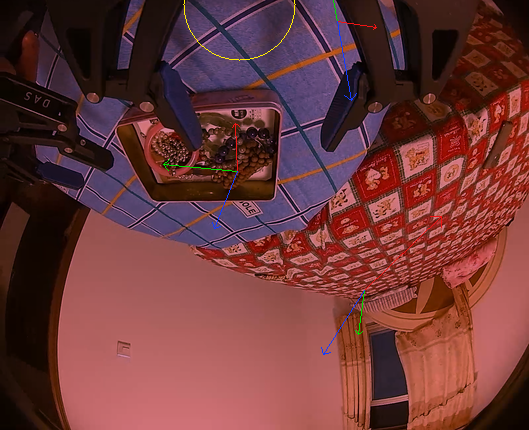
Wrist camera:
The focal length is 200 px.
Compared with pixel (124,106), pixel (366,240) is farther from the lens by 30.1 cm.
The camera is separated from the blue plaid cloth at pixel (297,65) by 17.9 cm.
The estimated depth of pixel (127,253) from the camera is 107.4 cm.
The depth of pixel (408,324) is 132.1 cm.
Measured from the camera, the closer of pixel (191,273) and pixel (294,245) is pixel (294,245).
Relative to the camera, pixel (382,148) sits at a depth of 31.5 cm.
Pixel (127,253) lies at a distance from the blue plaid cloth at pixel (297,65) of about 136.0 cm.
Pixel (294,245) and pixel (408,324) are 190.7 cm apart.
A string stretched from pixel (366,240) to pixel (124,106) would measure 60.6 cm.
